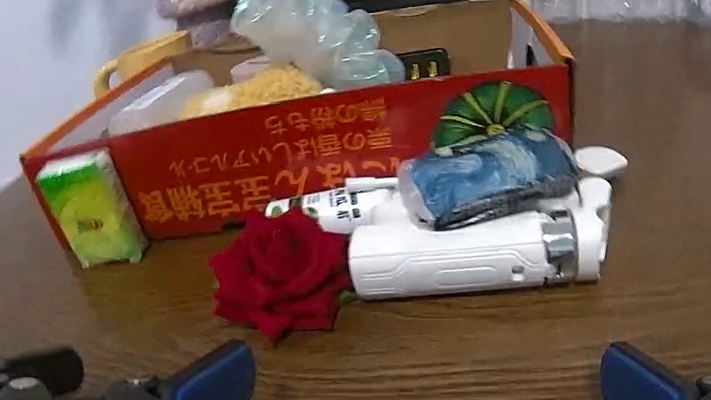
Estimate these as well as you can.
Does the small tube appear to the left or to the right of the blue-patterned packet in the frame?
left
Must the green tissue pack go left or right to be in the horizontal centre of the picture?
right
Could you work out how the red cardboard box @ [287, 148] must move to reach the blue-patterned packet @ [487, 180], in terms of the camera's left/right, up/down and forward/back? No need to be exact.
right: 9 cm; down: 2 cm; back: 5 cm
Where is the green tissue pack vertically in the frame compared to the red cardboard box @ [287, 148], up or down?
down
